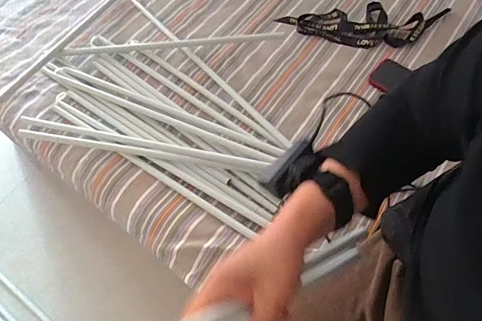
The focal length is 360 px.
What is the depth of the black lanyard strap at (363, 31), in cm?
84.8
